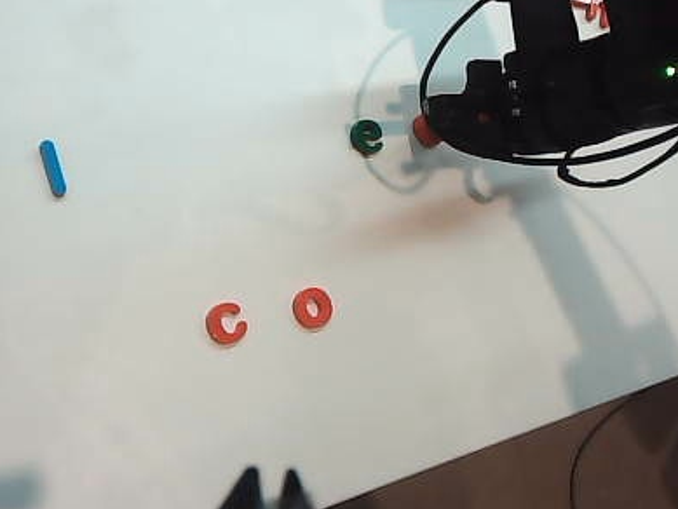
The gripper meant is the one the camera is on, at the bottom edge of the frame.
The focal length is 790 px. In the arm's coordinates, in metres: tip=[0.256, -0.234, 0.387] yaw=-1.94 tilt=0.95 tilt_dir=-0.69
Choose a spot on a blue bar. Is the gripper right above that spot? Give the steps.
Blue bar: at (49, 168)
Going straight down, the gripper lands at: (32, 488)
Error right in the image: about -0.018 m (as if seen from straight overhead; perspective puts the point's pixel right of the landing spot)
Error up in the image: about 0.163 m
Image right, in the arm's axes = (cos(yaw), sin(yaw)) = (cos(-1.94), sin(-1.94)) = (-0.361, -0.933)
Image up, in the arm's axes = (-sin(yaw), cos(yaw)) = (0.933, -0.361)
Move = error right * image right + error up * image up = -0.018 * (-0.361, -0.933) + 0.163 * (0.933, -0.361) = (0.159, -0.042) m
New position = tip + move = (0.256, -0.234) + (0.159, -0.042) = (0.415, -0.276) m
Distance to move = sqrt(0.159^2 + (-0.042)^2) = 0.164 m
Lined up (within 0.02 m)? 0.164 >= 0.02, so no
